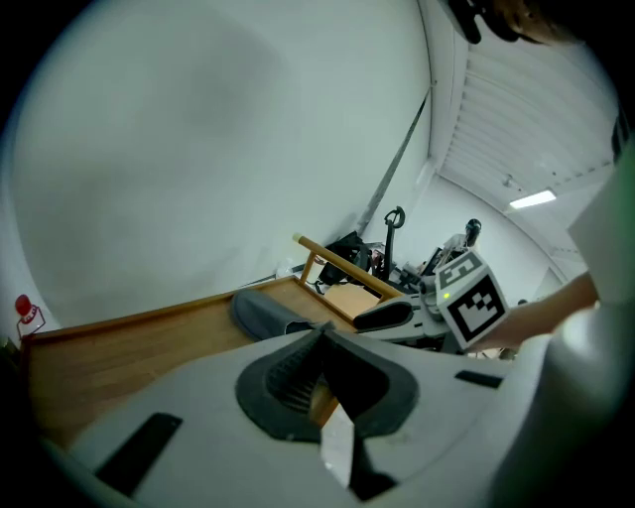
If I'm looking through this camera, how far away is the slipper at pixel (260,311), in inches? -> 10.0 in
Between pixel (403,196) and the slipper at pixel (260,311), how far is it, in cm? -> 264.6 cm
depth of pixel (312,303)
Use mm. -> 400 mm
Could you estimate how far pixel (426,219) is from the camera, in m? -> 3.162 m
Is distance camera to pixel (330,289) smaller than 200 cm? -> Yes
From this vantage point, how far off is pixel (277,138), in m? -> 0.354 m
